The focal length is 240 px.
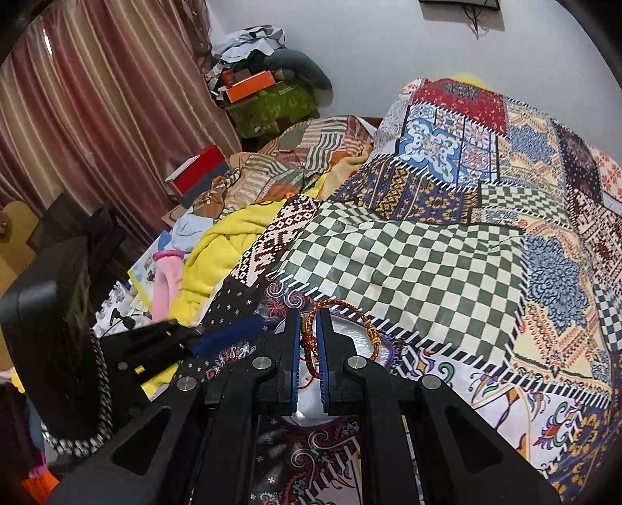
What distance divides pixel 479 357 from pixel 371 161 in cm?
38.8

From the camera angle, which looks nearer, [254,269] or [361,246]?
[361,246]

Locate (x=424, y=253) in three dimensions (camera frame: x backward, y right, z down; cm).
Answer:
(-21.5, 11.9, -0.3)

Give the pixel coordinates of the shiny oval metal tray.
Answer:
(366, 338)

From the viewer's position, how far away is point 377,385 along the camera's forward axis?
0.07 m

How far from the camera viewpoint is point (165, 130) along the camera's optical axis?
124.6 cm

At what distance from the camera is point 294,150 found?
85.4 centimetres

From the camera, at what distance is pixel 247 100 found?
1.16 metres

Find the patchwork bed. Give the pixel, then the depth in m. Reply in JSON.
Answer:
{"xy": [408, 268], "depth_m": 0.212}

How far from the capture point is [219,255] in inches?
15.29

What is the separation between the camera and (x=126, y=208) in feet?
4.07

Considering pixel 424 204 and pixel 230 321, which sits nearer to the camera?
pixel 230 321

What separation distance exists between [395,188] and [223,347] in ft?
1.13

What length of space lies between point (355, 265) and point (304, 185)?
522mm

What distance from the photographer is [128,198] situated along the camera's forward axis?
1.22m

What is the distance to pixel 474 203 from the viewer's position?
298 millimetres

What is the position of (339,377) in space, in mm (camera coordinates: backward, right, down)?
(-73, 13, 41)

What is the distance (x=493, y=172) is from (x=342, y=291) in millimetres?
377
